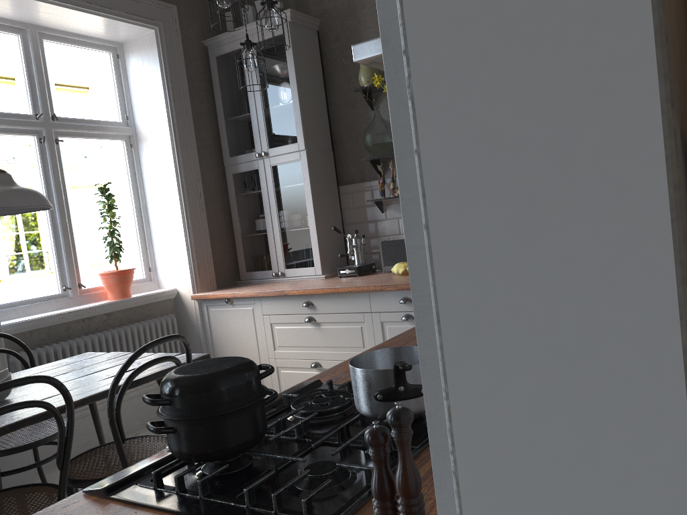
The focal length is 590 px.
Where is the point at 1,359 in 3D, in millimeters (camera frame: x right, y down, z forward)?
(-1973, 545, 3184)

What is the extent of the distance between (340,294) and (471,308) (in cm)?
324

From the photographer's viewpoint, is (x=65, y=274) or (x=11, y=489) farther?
(x=65, y=274)

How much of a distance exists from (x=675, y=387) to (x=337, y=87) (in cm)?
436

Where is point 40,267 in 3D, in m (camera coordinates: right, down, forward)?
(-4.09, 0.13, 7.40)

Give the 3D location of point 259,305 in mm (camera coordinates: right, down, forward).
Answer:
(-740, 325, 4025)

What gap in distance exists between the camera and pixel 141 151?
446cm

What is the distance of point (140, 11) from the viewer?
13.5 ft

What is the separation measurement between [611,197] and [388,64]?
227 mm

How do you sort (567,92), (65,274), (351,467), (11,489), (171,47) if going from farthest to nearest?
(171,47)
(65,274)
(11,489)
(351,467)
(567,92)

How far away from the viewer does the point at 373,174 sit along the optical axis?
443 cm

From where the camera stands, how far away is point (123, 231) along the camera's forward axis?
8449 mm

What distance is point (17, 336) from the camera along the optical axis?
350cm

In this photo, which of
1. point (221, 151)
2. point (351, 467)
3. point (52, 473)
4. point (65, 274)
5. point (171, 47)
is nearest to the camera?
point (351, 467)

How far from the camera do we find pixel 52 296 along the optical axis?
3.88 m

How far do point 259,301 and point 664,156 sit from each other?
3.79m

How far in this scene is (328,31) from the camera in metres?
4.48

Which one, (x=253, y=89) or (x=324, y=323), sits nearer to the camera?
(x=324, y=323)

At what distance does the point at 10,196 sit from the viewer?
2244 mm

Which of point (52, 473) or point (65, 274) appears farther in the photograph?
point (65, 274)

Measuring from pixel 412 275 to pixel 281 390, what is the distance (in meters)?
3.67

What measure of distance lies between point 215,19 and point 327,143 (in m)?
1.43

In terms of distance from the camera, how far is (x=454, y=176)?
0.44 metres
